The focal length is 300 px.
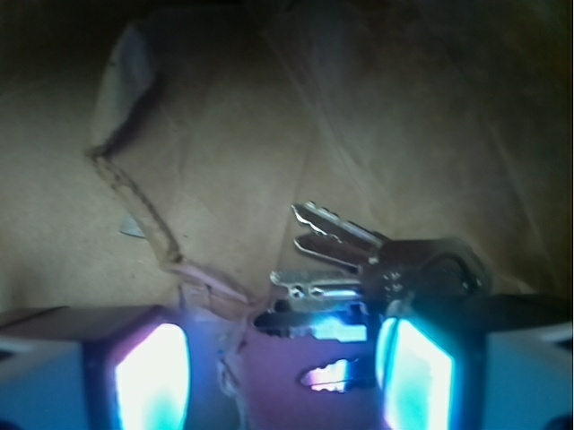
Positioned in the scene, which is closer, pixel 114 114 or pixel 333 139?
pixel 114 114

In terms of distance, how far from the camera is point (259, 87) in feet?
0.259

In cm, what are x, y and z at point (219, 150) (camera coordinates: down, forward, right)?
(-1.7, 7.5, -1.4)

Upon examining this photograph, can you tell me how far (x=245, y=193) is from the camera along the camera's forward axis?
0.075 metres

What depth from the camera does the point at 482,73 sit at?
61mm

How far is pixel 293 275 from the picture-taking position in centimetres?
7.4

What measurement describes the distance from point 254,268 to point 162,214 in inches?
1.00

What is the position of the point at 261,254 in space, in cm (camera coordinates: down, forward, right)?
(0.9, 7.3, -0.3)

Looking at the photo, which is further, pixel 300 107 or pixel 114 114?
pixel 300 107

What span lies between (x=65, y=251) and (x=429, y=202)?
0.089 metres

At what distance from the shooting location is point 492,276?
7.3 cm

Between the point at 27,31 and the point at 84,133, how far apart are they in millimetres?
35

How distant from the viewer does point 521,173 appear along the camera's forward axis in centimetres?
6.1

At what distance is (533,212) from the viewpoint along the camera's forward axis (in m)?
0.062

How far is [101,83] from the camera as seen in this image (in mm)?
74

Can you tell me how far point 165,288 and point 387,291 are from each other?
54 millimetres

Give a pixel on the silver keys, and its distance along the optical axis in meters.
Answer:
[359,260], 0.076 meters
